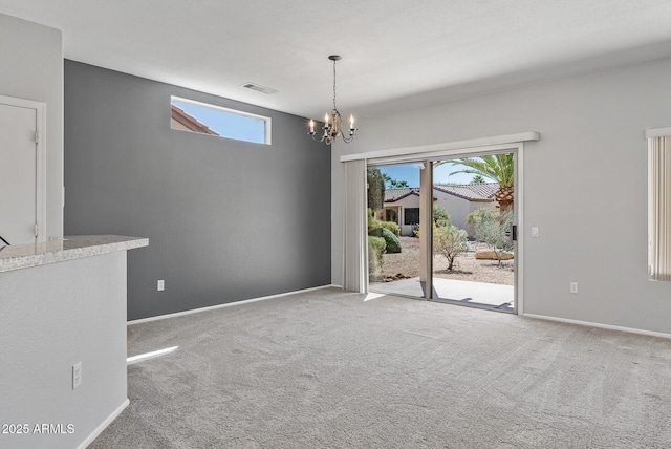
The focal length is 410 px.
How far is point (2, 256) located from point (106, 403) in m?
1.21

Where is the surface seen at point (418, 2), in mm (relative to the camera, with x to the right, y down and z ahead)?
(624, -1660, 3062)

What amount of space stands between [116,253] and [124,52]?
2.51m

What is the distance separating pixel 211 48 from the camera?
3.90 m

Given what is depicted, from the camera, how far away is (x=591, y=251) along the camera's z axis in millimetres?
4555

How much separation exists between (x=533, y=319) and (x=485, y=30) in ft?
10.8

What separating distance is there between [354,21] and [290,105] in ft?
8.87

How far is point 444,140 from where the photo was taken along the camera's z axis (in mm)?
5711

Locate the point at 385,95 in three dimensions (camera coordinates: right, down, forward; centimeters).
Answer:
(66, -171, 544)

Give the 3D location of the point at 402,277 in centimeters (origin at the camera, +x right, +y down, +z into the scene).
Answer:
(104, 83, 641)

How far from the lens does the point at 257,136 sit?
6062 millimetres

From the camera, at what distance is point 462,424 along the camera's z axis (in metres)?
2.39

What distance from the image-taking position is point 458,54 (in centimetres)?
402

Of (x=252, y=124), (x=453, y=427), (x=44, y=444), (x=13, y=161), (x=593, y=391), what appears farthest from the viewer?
(x=252, y=124)

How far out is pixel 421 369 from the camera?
3.25m

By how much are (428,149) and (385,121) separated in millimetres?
974

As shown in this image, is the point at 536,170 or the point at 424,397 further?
the point at 536,170

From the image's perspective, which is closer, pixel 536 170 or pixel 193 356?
pixel 193 356

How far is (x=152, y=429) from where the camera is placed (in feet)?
7.66

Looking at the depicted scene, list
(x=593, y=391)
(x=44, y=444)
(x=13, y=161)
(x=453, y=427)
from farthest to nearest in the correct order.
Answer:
(x=13, y=161) → (x=593, y=391) → (x=453, y=427) → (x=44, y=444)

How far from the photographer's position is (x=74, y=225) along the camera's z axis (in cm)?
425

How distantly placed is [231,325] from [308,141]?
11.2 feet

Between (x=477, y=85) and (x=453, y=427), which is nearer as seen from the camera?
(x=453, y=427)
